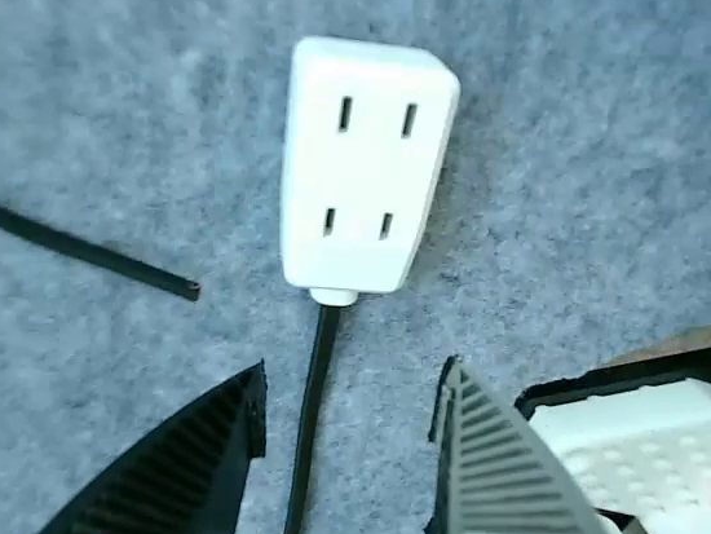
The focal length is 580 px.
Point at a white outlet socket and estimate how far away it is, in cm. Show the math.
Position in the image: (362, 167)
Endpoints: (282, 167), (437, 181)
Size in the image = √((437 − 282)² + (181 − 167)²) = 156 px
Real size ≈ 3.1 cm
Distance = focal length × real size ÷ size in the image = 580 × 3.1 ÷ 156 = 11.5 cm
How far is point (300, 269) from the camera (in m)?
0.127
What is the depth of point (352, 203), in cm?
11.8
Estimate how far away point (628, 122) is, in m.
0.133
